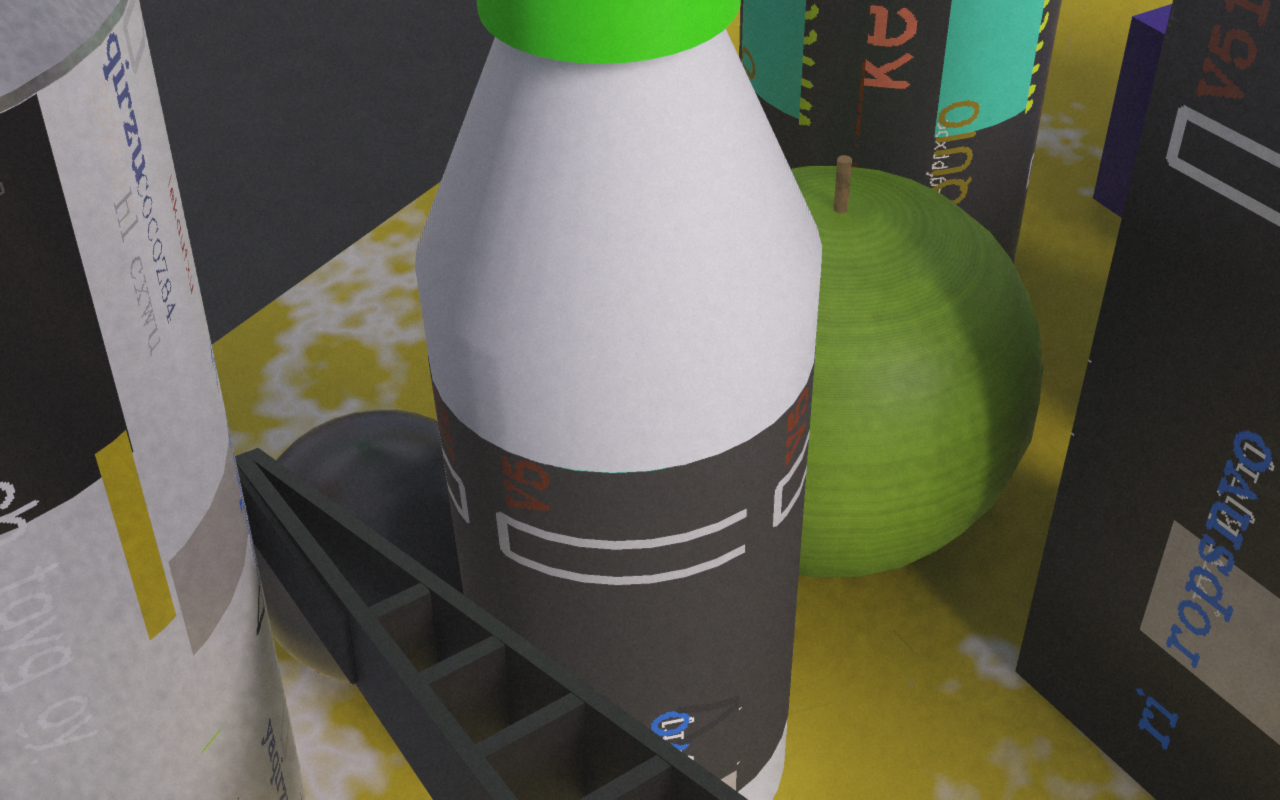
Say which is nearer to the lens: the spot at (673, 149) or the spot at (1196, 427).
The spot at (673, 149).

How far from the camera would you say the spot at (670, 137) is?
16.2 cm.

depth check: the spot at (303, 416) vs the spot at (1263, 486), which is farther
The spot at (303, 416).

Depth reading at the spot at (153, 102)?
11.4 cm.

How far is the spot at (381, 657) from me, looking through this camera?
13.2 cm.

